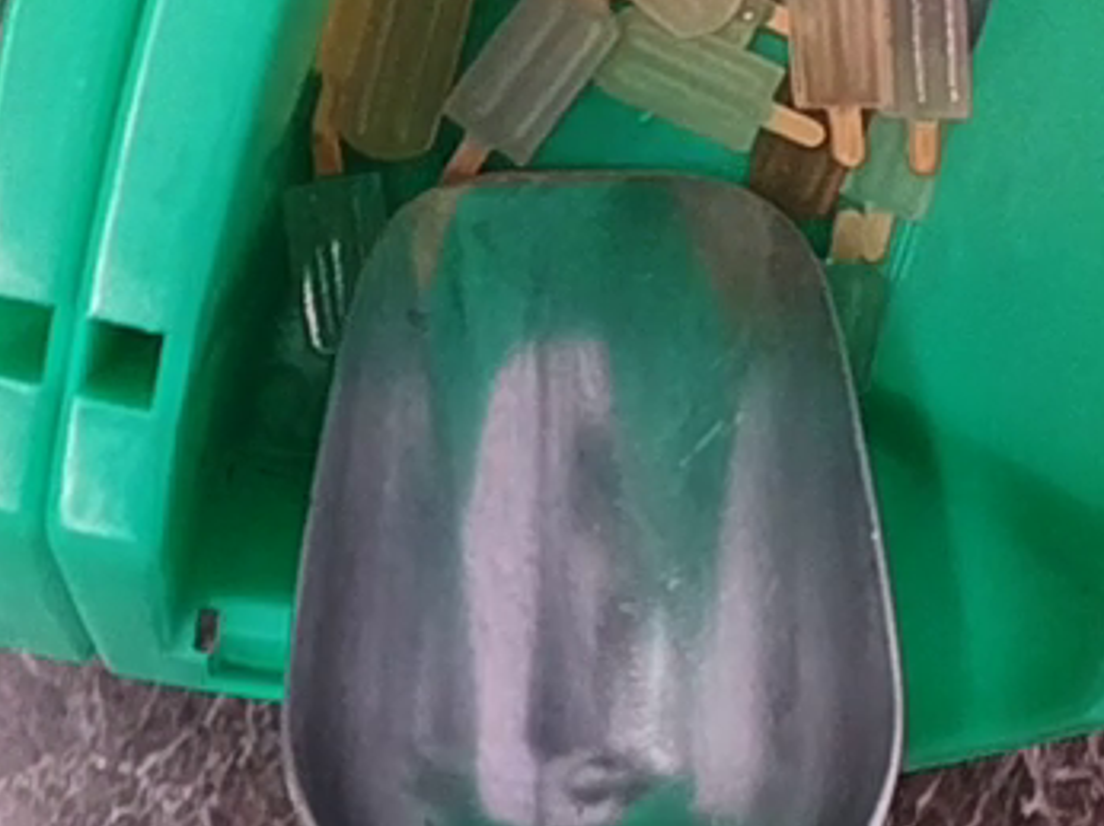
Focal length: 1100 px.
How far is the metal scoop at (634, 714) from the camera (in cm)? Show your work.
True span ≈ 5.6 cm
Edges: (288, 714), (898, 714)
Apparent span = 898 − 288 = 610 px
Depth = focal length × true span ÷ apparent span = 1100 × 5.6 ÷ 610 = 10.1 cm
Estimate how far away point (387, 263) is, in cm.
12.2
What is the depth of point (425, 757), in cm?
9.6
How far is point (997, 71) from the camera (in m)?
0.15
